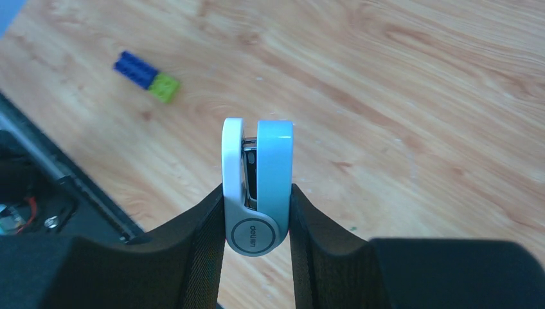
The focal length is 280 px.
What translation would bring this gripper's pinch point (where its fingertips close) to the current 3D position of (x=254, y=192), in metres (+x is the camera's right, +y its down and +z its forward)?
(-0.001, -0.002, -0.023)

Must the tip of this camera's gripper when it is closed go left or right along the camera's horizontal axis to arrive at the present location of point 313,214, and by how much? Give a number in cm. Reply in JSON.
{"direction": "right", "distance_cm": 2.2}

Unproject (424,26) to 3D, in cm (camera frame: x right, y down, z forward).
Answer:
(16.9, -13.8, 30.0)

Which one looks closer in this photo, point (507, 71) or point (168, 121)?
point (507, 71)

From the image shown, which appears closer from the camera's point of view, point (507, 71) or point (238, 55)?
point (507, 71)

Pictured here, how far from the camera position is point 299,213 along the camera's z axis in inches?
4.01

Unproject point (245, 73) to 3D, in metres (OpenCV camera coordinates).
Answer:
(-0.031, -0.100, 0.346)

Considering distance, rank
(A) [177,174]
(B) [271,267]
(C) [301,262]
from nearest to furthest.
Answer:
(C) [301,262] → (B) [271,267] → (A) [177,174]

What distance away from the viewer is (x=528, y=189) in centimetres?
25.2

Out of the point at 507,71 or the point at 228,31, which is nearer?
the point at 507,71

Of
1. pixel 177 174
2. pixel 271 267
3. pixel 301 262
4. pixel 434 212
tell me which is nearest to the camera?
pixel 301 262

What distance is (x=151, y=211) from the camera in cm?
34.7

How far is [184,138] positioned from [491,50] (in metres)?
0.354

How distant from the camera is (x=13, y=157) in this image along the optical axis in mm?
402

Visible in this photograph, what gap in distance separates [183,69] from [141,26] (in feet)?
0.351

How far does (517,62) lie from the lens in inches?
10.68

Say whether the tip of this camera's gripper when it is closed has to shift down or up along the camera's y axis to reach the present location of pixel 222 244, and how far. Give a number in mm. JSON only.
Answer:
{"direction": "down", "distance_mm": 21}

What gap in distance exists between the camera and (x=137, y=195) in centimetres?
35.6

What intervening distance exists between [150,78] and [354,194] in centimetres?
29.2

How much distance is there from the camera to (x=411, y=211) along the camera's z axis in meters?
0.273

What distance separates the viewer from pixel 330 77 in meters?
0.317

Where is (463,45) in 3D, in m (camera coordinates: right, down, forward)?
(0.202, -0.112, 0.286)

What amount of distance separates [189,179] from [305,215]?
26.7 centimetres

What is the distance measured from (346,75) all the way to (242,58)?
13.1 cm

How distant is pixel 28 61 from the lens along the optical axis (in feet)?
1.479

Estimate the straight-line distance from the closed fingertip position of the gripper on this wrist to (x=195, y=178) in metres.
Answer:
0.209

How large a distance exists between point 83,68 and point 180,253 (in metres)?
0.462
